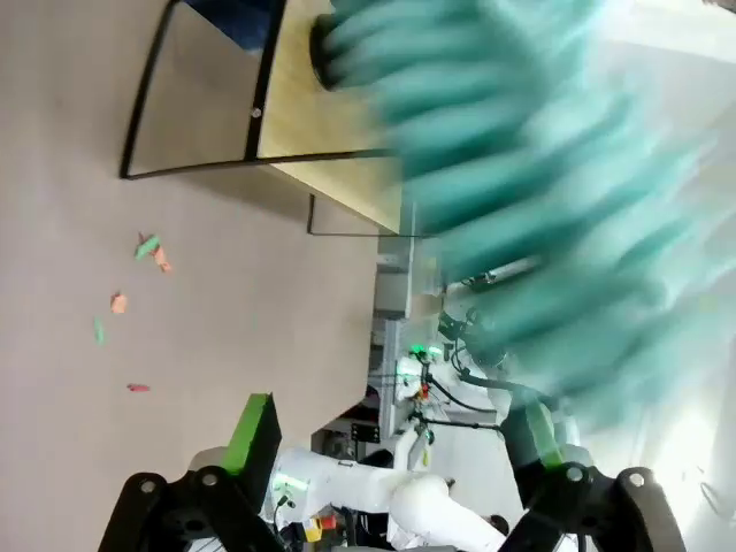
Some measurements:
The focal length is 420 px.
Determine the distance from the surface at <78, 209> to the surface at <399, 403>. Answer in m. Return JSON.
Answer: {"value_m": 1.976}
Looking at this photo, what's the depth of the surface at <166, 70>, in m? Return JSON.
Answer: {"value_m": 0.362}
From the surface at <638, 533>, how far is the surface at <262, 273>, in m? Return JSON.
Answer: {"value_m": 0.565}
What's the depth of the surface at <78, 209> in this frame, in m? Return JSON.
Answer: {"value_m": 0.293}
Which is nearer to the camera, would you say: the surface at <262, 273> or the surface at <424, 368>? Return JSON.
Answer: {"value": "surface at <262, 273>"}
